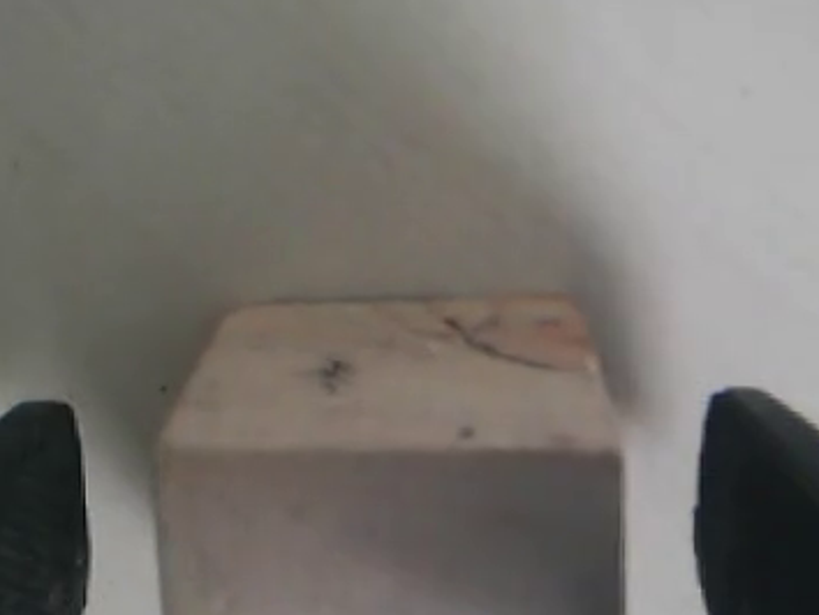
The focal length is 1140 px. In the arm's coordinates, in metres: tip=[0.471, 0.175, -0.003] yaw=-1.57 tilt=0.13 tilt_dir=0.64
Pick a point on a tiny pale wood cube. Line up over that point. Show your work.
Tiny pale wood cube: at (392, 521)
Going straight down, the gripper lands at: (392, 485)
Error right in the image ≈ 0.001 m
Error up in the image ≈ 0.008 m (as if seen from straight overhead; perspective puts the point's pixel below the landing spot)
Image right, in the arm's axes = (cos(yaw), sin(yaw)) = (cos(-1.57), sin(-1.57)) = (0.001, -1.000)
Image up, in the arm's axes = (-sin(yaw), cos(yaw)) = (1.000, 0.001)
Move = error right × image right + error up × image up = 0.001 × (0.001, -1.000) + 0.008 × (1.000, 0.001) = (0.008, -0.001) m
New position = tip + move = (0.471, 0.175) + (0.008, -0.001) = (0.479, 0.174) m
Length of the move = √(0.008² + (-0.001)²) = 0.008 m
Lined up to begin with (within 0.02 m)? 0.008 < 0.02, so yes
